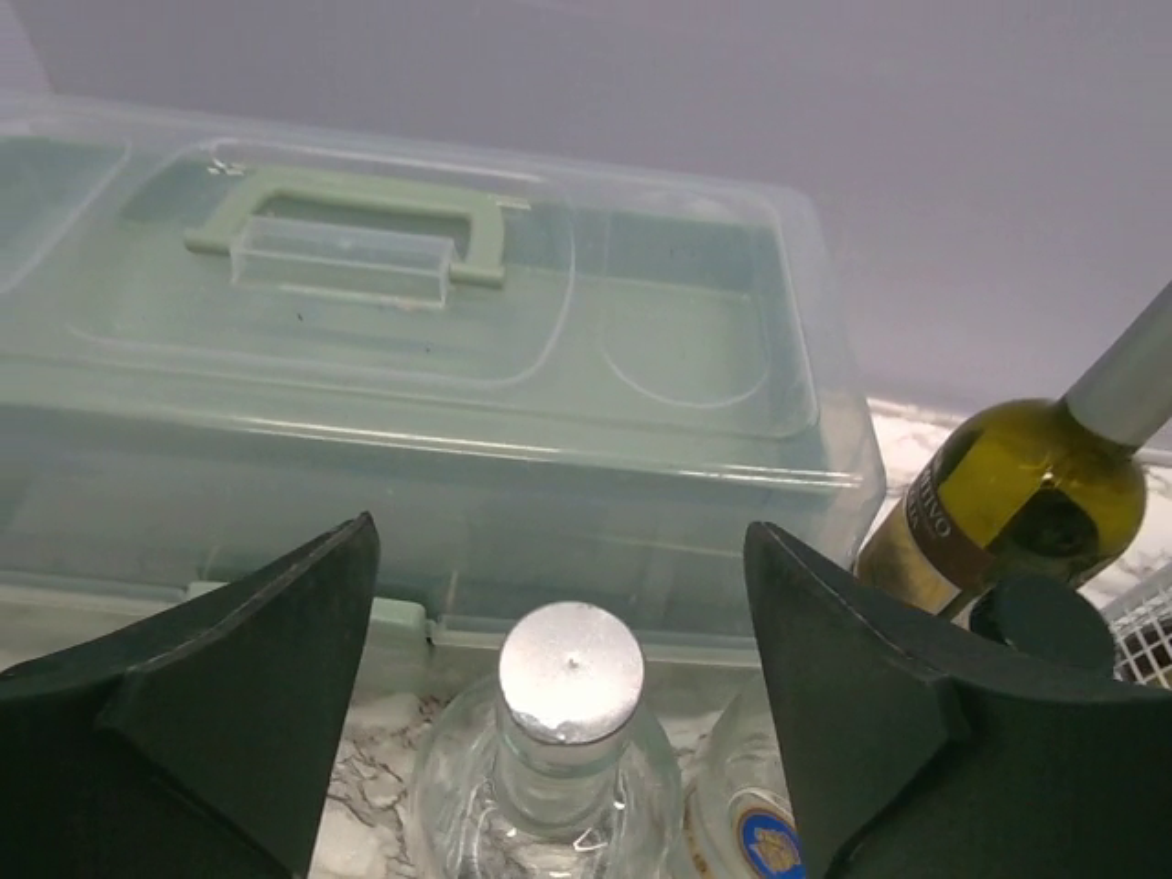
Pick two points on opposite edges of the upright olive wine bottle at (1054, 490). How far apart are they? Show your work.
Actual span ≈ 7.3 cm
Opposite edges: (997, 404), (1105, 566)
Span in pixels = √((1105 - 997)² + (566 - 404)²) = 195 px
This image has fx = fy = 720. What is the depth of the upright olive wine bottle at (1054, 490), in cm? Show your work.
Depth = focal length · actual span / span in pixels = 720 · 7.3 / 195 = 27.0 cm
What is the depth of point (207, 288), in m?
0.26
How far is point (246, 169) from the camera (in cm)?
30.3
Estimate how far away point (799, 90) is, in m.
0.41
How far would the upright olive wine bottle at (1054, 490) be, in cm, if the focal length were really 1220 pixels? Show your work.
Depth = focal length · actual span / span in pixels = 1220 · 7.3 / 195 = 45.7 cm
